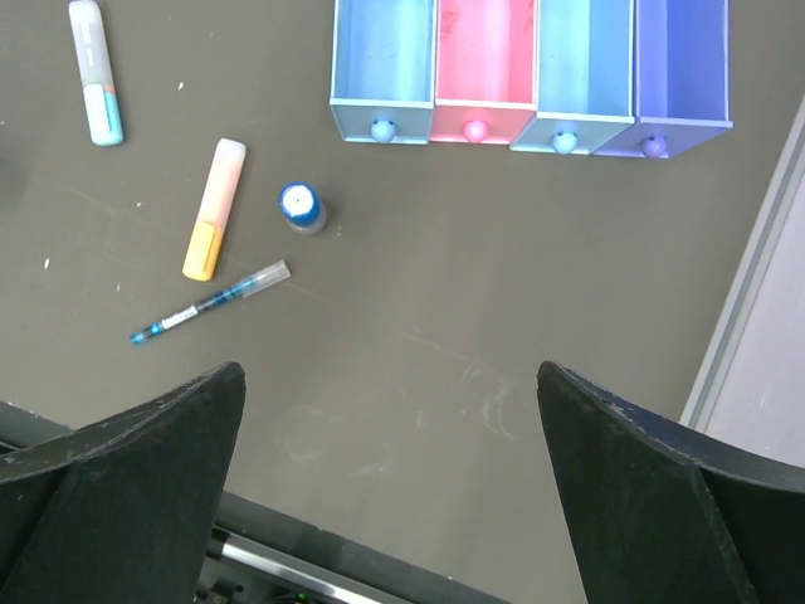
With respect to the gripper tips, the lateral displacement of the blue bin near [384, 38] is 1.1 cm left.
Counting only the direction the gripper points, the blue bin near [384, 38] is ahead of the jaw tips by 36.3 cm.
